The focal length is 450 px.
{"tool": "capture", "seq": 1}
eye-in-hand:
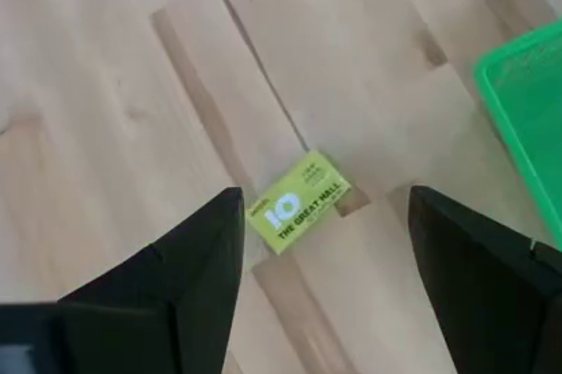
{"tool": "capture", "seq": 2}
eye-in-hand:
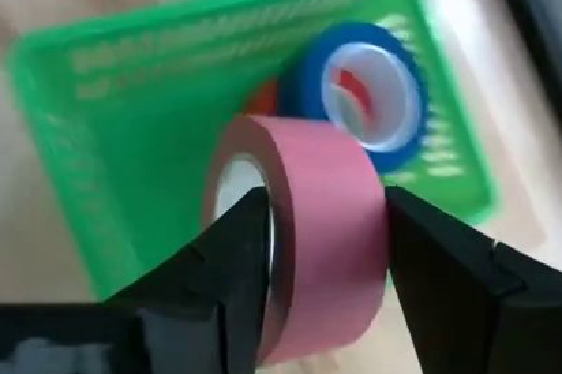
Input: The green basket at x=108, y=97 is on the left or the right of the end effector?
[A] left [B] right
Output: A
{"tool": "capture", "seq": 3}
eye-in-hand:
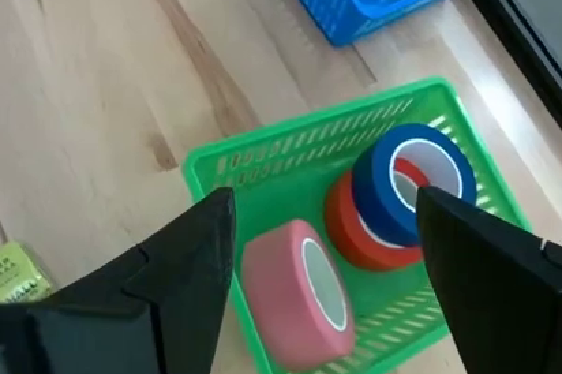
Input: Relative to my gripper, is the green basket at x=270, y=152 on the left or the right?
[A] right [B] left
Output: B
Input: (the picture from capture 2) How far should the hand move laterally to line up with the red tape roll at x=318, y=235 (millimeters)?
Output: left 6 millimeters
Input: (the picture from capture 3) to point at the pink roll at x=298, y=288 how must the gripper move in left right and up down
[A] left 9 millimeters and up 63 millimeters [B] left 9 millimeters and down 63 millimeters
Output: B
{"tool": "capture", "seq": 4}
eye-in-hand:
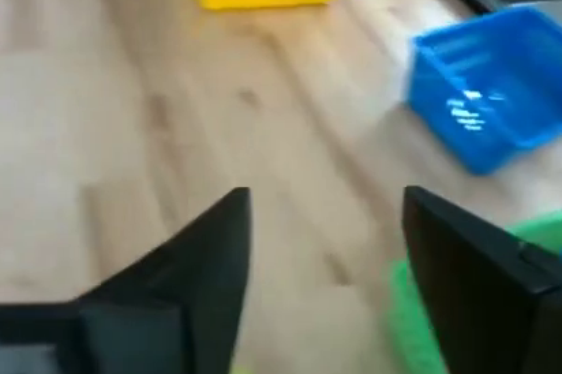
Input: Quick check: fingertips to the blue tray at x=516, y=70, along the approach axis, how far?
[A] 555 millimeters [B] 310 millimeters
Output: B
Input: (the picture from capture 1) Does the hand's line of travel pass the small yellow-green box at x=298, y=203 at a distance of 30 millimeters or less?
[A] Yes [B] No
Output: B
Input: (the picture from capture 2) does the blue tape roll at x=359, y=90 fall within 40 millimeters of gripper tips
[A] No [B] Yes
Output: A
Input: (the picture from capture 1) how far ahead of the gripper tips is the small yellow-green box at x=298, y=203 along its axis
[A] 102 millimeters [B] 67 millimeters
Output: A
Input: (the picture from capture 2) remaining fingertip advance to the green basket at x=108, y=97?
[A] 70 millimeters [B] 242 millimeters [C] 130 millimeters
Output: A
